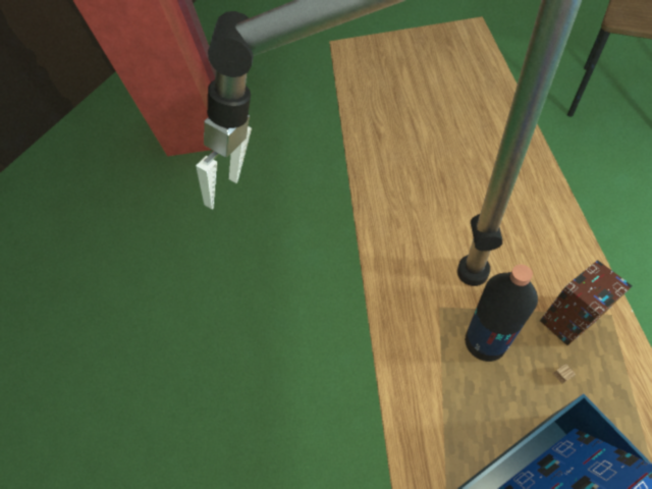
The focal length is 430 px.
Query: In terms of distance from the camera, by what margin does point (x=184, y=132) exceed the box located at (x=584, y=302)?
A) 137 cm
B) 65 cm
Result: A
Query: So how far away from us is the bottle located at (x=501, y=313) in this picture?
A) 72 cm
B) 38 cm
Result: A
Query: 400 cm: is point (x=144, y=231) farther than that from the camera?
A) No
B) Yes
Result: A
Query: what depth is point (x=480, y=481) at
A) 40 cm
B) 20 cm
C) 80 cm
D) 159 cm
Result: C
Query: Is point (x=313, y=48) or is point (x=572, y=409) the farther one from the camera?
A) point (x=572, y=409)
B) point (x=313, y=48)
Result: B
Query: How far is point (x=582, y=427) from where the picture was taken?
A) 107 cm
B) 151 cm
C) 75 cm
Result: C
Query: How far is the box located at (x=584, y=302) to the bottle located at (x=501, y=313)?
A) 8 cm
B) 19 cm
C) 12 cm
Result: B
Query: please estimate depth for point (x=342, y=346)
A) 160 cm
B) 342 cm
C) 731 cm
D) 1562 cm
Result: A
